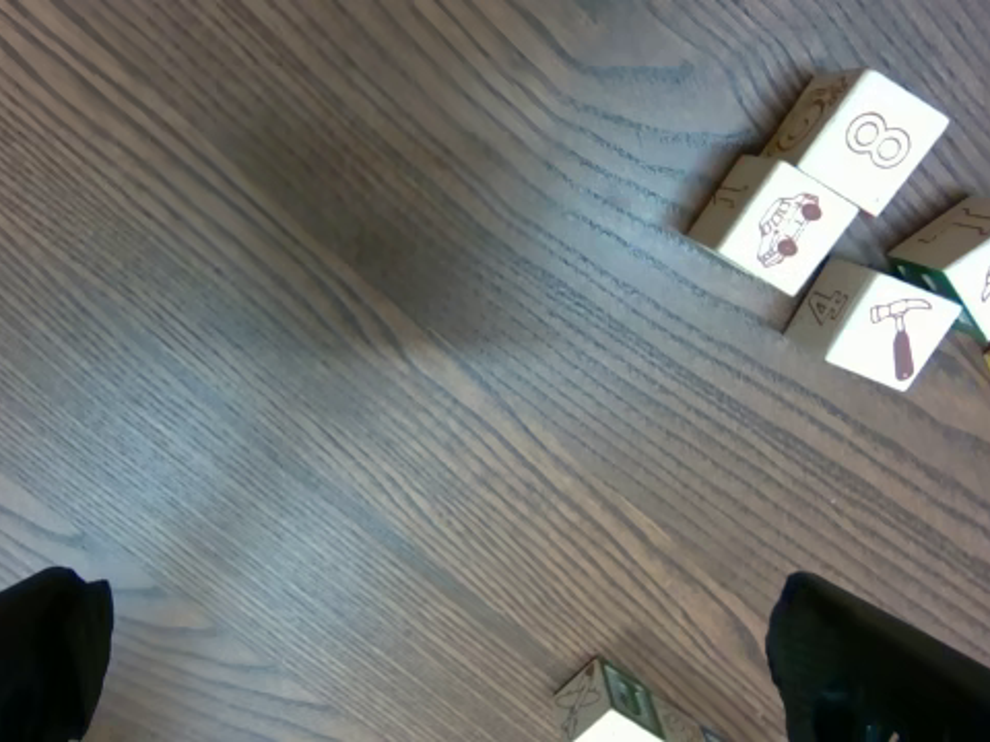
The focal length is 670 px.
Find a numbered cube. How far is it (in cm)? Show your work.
Pixel: (861, 130)
Edges: (800, 99), (910, 172)
Apparent size = sqrt((910 - 800)**2 + (172 - 99)**2) = 132 px
Real size ~ 3.8 cm
Depth = focal length * real size / apparent size = 670 * 3.8 / 132 = 19.3 cm
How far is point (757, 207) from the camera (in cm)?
19.4
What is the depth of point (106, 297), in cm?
24.2
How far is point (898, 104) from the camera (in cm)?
18.3
